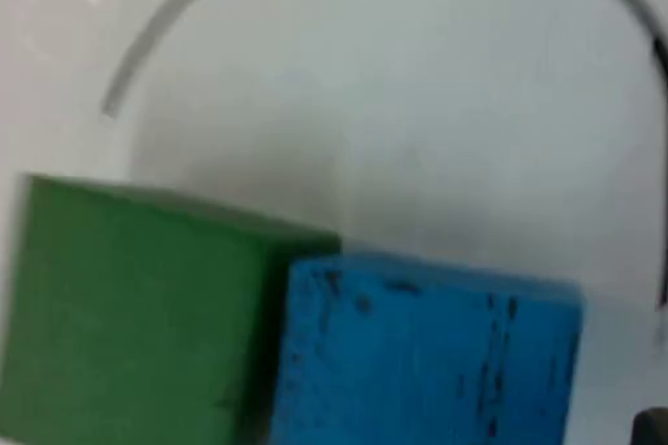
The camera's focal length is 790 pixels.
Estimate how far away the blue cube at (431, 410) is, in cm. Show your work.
Real size ≈ 5.1 cm
Edge pixels: (277, 392), (563, 426)
Apparent size = √((563 − 277)² + (426 − 392)²) = 288 px
Distance from the camera = focal length × real size / apparent size = 790 × 5.1 / 288 = 14.0 cm
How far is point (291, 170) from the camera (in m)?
0.197
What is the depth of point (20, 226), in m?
0.156
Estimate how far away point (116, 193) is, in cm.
15.5
